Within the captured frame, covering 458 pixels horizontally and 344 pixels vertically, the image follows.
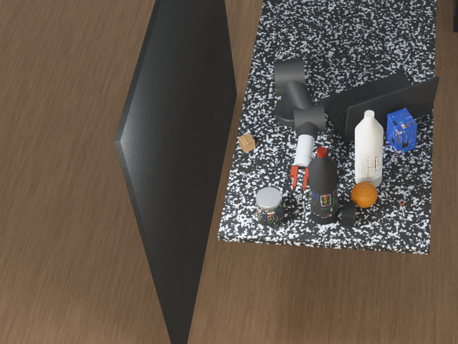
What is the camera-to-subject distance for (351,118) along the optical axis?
3204 mm

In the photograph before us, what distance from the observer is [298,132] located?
10.405 ft

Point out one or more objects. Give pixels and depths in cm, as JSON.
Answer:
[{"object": "jar", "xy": [270, 206], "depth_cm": 305.9}, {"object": "block", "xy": [348, 214], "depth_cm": 306.6}]

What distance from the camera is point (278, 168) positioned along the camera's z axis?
3.286 metres

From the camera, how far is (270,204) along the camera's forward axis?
306.4 centimetres

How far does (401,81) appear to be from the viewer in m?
3.472

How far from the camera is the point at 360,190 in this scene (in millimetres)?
3098

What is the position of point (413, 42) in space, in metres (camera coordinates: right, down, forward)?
(0.678, -0.475, 3.608)

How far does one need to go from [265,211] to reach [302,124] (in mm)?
322

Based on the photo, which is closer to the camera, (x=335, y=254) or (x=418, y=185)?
(x=418, y=185)

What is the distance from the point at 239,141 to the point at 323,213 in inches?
17.54

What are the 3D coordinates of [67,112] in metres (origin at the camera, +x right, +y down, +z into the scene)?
(-0.790, -0.289, 4.801)

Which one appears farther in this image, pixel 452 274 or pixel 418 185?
pixel 452 274

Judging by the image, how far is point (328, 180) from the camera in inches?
116.18

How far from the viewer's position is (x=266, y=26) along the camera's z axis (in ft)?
12.277

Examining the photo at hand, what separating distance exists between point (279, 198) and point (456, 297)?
47.51 inches

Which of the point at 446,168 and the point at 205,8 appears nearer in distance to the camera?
the point at 205,8

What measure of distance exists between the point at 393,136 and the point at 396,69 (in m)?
0.385
